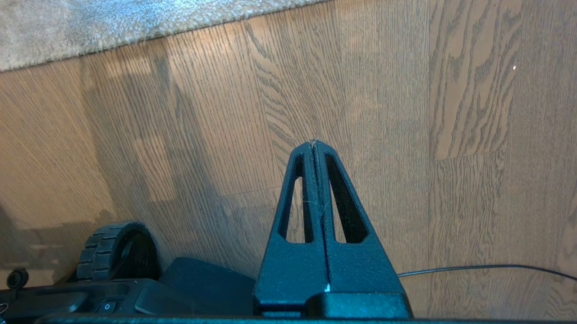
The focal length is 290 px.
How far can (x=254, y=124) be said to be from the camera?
465 mm

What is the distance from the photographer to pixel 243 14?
393 millimetres

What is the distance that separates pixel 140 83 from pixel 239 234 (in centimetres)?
30.9

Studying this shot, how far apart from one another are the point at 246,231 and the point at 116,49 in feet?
1.198

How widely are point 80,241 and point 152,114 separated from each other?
32.2cm

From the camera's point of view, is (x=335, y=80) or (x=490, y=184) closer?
(x=335, y=80)

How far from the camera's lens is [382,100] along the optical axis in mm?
441

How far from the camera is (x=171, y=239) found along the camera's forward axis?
1.852 feet

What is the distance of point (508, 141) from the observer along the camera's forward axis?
0.467m

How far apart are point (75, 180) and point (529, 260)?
2.864 ft

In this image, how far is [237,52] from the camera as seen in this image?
420 millimetres

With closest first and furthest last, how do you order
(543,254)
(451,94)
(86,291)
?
(86,291), (451,94), (543,254)

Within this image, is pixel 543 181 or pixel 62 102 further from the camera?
pixel 543 181

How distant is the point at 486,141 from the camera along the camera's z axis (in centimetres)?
46.6

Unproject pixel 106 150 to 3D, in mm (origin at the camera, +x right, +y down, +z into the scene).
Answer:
(-309, -26, 489)

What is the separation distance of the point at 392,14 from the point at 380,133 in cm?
17.1

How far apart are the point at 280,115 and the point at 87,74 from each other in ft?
0.979

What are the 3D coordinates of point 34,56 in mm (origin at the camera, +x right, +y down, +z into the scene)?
(-367, -158, 416)

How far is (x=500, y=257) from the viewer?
566 mm

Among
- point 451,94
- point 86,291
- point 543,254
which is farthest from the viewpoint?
point 543,254

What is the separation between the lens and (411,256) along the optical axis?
562 millimetres

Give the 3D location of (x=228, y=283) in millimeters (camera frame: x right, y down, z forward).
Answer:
(-112, 217, 535)
